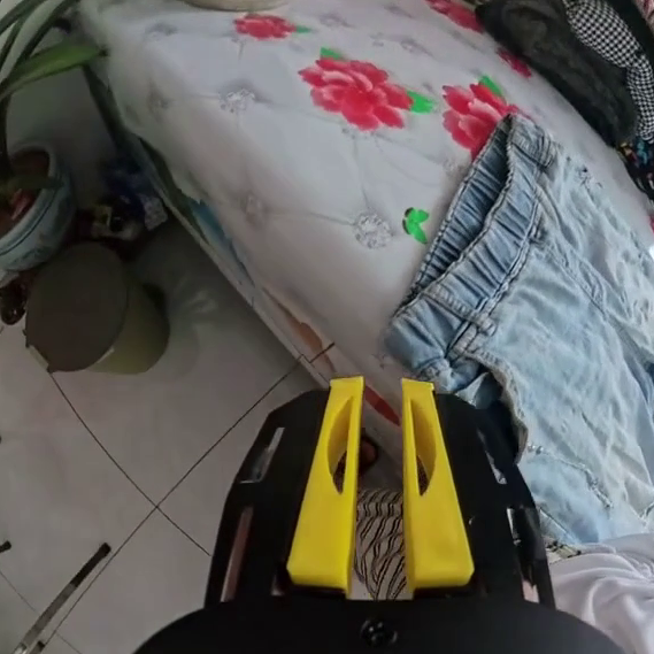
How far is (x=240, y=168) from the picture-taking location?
0.31m

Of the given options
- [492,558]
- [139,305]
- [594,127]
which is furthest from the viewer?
[139,305]

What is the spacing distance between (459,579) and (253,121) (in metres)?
0.38

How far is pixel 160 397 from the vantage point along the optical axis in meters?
1.04

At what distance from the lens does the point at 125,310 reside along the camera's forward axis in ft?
2.35

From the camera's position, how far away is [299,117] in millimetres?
313

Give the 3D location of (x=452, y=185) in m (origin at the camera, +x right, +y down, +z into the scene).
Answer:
(0.138, -0.169, 0.343)

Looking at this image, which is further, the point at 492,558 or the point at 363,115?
the point at 363,115

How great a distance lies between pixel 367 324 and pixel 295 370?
2.819 ft

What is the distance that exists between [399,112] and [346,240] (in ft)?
0.68

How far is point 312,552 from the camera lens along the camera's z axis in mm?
59

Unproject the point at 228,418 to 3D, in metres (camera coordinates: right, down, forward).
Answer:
(-0.346, 0.301, 1.061)

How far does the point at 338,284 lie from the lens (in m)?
0.31

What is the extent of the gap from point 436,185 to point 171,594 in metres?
1.41

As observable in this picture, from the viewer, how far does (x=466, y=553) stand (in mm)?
54

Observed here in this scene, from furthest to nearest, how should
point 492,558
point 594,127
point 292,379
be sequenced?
point 292,379 → point 594,127 → point 492,558

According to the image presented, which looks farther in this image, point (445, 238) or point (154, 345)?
point (154, 345)

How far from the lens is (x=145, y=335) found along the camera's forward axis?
0.87m

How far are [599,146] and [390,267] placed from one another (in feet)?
2.20

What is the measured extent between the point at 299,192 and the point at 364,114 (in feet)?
0.46

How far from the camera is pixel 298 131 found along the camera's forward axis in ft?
1.01

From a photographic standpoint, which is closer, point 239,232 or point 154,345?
point 239,232

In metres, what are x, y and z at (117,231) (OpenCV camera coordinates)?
(-0.689, -0.328, 0.944)
